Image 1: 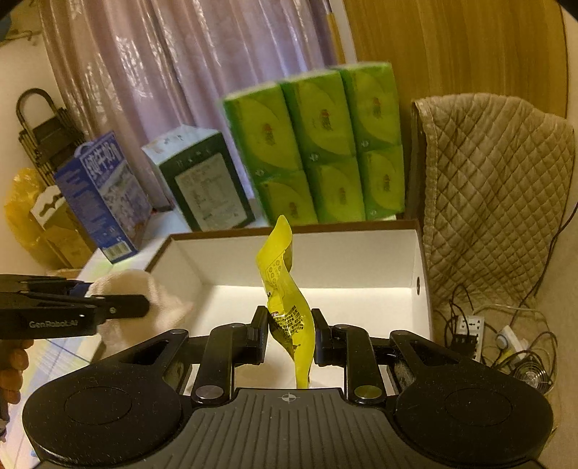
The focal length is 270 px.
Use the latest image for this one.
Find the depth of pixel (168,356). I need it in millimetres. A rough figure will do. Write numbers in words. Seventy-one millimetres.
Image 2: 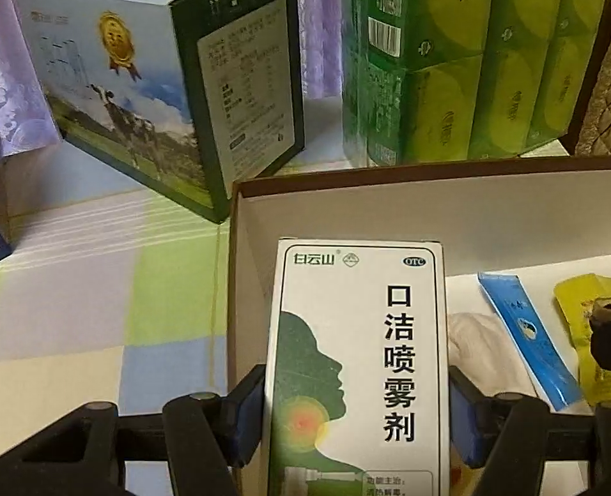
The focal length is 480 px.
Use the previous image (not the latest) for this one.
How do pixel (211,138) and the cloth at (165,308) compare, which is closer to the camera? The cloth at (165,308).
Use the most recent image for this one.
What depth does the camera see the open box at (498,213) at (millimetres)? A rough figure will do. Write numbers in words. Two hundred ninety-nine millimetres.
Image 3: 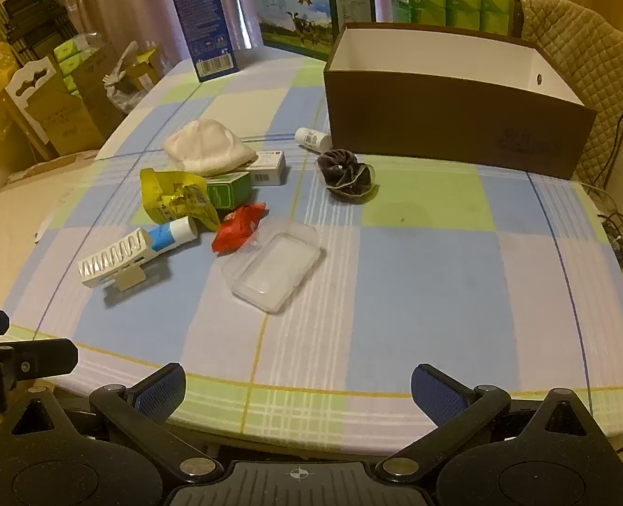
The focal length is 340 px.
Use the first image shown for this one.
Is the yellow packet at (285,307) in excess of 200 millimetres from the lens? No.
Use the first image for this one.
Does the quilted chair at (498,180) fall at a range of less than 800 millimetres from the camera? Yes.
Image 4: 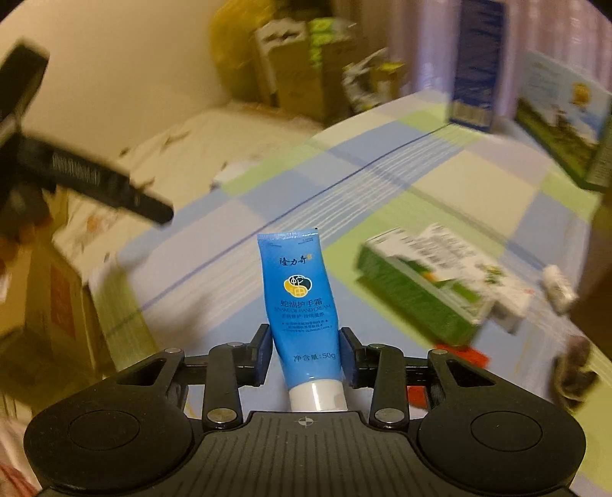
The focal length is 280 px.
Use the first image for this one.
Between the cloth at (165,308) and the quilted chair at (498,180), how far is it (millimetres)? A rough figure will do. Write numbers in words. Five hundred eighty-five millimetres.
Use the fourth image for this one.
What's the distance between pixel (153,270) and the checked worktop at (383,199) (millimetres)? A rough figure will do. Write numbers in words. Two hundred seventy-four millimetres.
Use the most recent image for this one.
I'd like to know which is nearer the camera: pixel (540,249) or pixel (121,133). Pixel (540,249).
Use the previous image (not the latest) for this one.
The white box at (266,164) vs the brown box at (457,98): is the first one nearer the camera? No.
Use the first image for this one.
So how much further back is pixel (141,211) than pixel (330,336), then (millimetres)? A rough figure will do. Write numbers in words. Five hundred seventy-six millimetres.
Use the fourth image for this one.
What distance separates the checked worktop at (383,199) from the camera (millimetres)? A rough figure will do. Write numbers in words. Three hundred twenty-six millimetres.
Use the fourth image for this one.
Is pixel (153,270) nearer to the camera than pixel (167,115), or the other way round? Pixel (153,270).
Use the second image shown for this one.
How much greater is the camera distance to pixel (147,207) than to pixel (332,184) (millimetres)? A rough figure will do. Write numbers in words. One hundred fifty-seven millimetres.
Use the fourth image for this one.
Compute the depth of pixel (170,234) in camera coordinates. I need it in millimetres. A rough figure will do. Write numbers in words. Three hundred sixteen millimetres.
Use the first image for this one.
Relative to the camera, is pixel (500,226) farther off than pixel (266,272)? Yes.
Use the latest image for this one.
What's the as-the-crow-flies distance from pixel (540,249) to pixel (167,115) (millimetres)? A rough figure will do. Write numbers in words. One thousand six hundred seventy-nine millimetres.
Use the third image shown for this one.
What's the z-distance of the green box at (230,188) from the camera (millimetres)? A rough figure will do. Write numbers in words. Three hundred fifty-five millimetres.
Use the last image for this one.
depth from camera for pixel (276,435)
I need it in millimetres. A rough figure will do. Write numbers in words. Fifty-two millimetres.
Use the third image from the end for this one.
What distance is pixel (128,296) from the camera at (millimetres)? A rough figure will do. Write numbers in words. Three hundred sixty-five millimetres.
